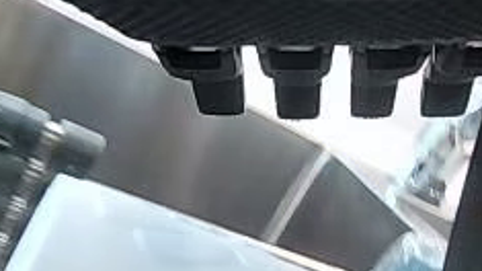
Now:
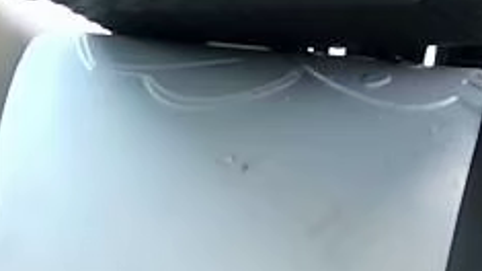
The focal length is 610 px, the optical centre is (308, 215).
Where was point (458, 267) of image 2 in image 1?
on the gripper
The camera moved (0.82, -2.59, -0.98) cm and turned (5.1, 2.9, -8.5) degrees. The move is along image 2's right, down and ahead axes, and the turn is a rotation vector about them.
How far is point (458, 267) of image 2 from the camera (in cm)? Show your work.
In image 1: it moves with the camera, so can't triangulate
Depth ≈ 6.8 cm
